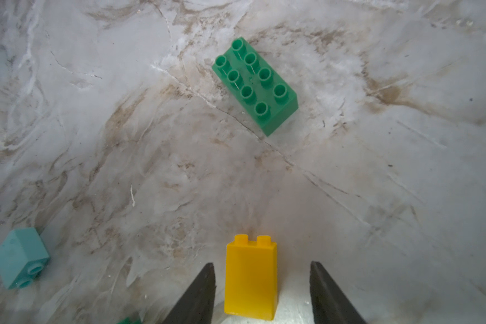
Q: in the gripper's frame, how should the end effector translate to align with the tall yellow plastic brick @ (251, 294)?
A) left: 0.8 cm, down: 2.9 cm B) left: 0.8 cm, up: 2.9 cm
A
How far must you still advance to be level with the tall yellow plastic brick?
0.7 cm
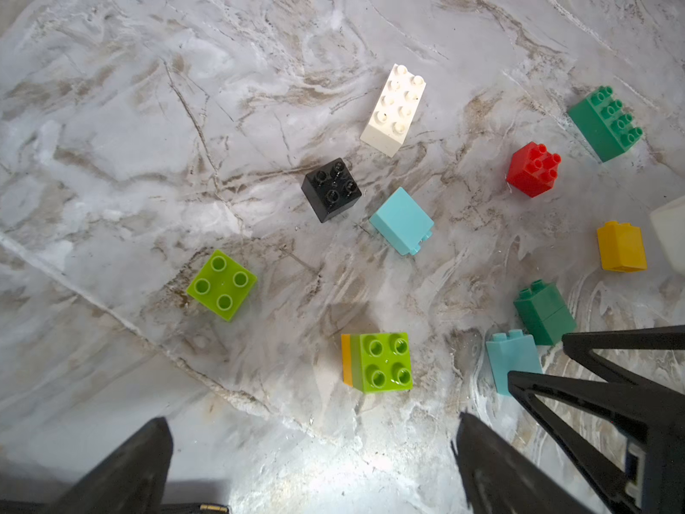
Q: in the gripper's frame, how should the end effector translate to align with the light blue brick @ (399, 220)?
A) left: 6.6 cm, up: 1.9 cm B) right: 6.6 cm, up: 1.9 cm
B
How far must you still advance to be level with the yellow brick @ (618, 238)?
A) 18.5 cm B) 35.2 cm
A
